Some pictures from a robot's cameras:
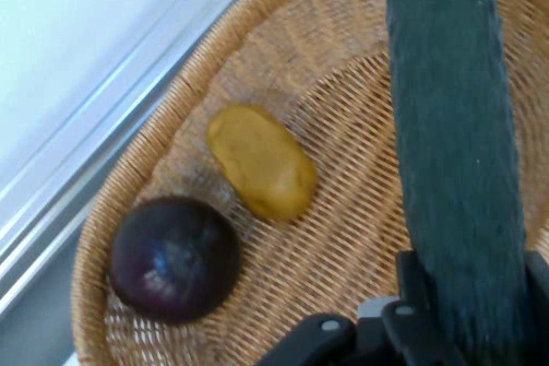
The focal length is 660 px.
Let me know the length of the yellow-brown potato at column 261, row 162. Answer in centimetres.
8.8 cm
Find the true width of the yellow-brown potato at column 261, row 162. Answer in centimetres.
4.9 cm
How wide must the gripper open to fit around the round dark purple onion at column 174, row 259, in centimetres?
7.8 cm
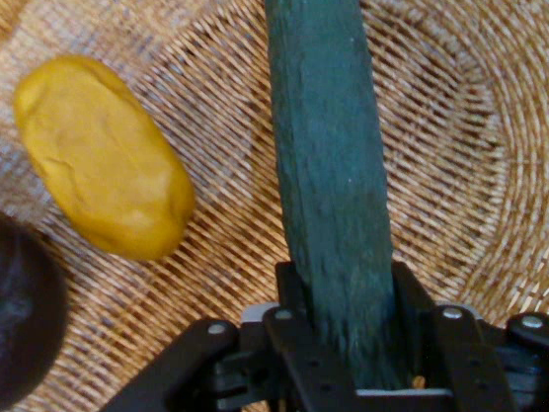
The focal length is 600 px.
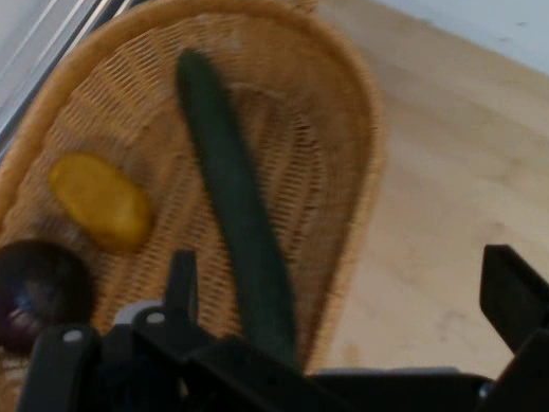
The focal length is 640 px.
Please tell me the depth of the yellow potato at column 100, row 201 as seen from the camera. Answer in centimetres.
45.5 cm
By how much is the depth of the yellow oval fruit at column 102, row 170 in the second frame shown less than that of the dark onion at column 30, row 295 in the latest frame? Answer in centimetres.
19.4 cm
